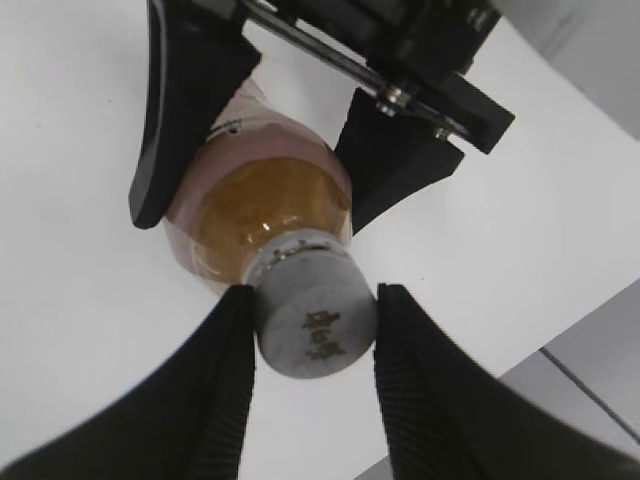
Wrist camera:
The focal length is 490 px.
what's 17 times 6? 102
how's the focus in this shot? Fairly soft, blurry at the edges
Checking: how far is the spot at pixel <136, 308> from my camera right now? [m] 0.34 metres
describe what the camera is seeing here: A black gripper is positioned around a light bulb with a grey, brown-marked end and a shiny amber and pinkish body, over a pale surface.
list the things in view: Black gripper parts, a bulb-like object with a grey end, a pale surface and a grey area beyond its edge.
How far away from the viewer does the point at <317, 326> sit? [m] 0.11 metres
